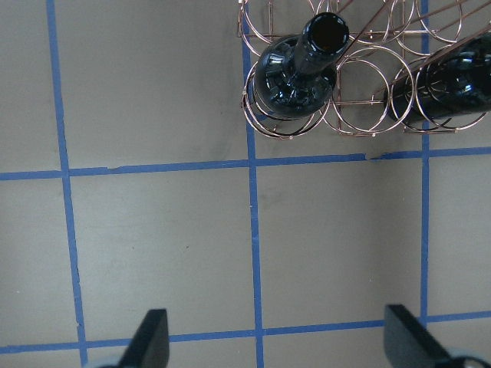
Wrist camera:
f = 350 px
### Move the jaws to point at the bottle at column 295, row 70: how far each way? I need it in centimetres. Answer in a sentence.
Depth aside, aligning with the bottle at column 295, row 70 needs a move of 2 centimeters to the right and 13 centimeters up.

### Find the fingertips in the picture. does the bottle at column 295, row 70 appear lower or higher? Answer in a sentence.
The bottle at column 295, row 70 is higher in the picture.

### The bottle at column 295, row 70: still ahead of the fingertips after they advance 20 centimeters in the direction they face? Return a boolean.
false

